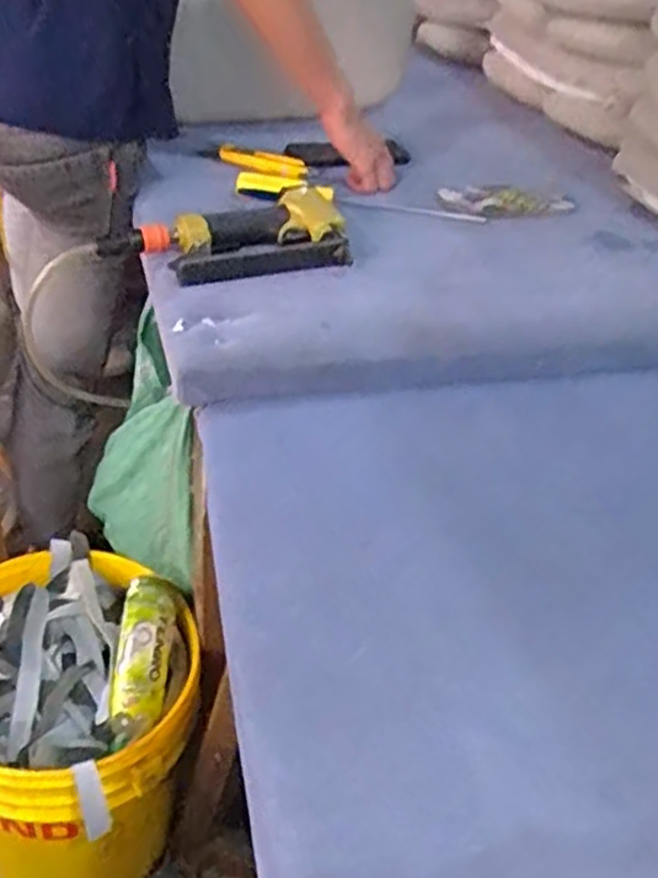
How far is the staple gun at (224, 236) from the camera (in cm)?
84.5
